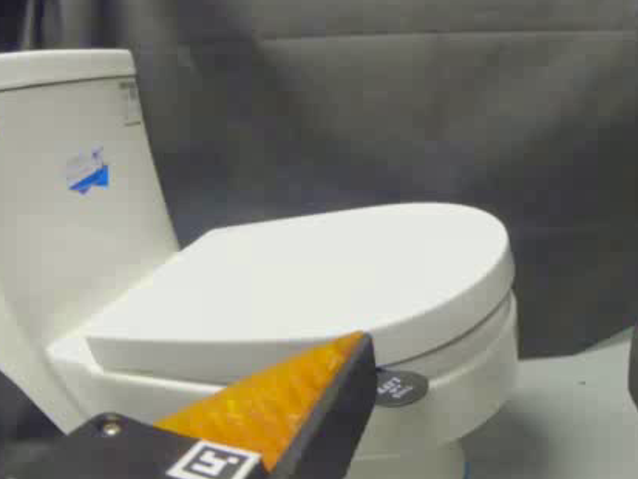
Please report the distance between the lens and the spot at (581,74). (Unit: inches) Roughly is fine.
27 inches
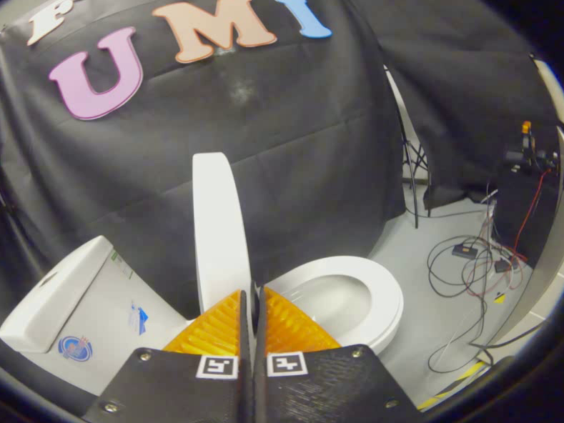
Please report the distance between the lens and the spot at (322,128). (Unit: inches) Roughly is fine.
29 inches
